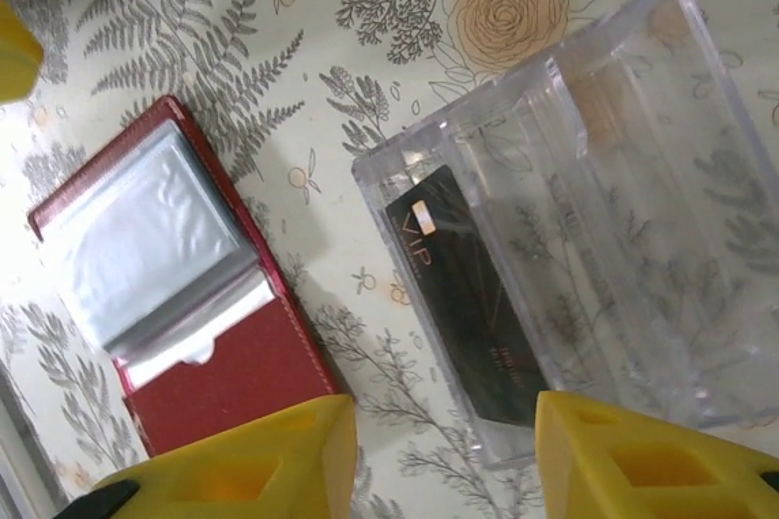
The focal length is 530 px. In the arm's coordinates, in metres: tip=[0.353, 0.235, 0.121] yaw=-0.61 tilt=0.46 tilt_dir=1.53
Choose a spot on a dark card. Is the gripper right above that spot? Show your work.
Dark card: pixel (492, 356)
Going straight down, the gripper lands at: (502, 321)
Error right in the image ~ -0.004 m
Error up in the image ~ -0.013 m
Image right, in the arm's axes = (cos(yaw), sin(yaw)) = (cos(-0.61), sin(-0.61)) = (0.820, -0.573)
Image up, in the arm's axes = (-sin(yaw), cos(yaw)) = (0.573, 0.820)
Move = error right * image right + error up * image up = -0.004 * (0.820, -0.573) + (-0.013) * (0.573, 0.820) = (-0.011, -0.008) m
Goal = tip + move = (0.353, 0.235) + (-0.011, -0.008) = (0.342, 0.227) m
Distance to move = sqrt((-0.011)**2 + (-0.008)**2) = 0.014 m
Lined up (within 0.02 m)? 0.014 < 0.02, so yes
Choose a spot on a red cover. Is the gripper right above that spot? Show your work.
Red cover: pixel (264, 367)
Going straight down, the gripper lands at: (502, 321)
Error right in the image ~ -0.105 m
Error up in the image ~ -0.033 m
Image right, in the arm's axes = (cos(yaw), sin(yaw)) = (cos(-0.61), sin(-0.61)) = (0.820, -0.573)
Image up, in the arm's axes = (-sin(yaw), cos(yaw)) = (0.573, 0.820)
Move = error right * image right + error up * image up = -0.105 * (0.820, -0.573) + (-0.033) * (0.573, 0.820) = (-0.105, 0.033) m
Goal = tip + move = (0.353, 0.235) + (-0.105, 0.033) = (0.248, 0.268) m
Distance to move = sqrt((-0.105)**2 + 0.033**2) = 0.110 m
Lined up (within 0.02 m)? 0.110 >= 0.02, so no
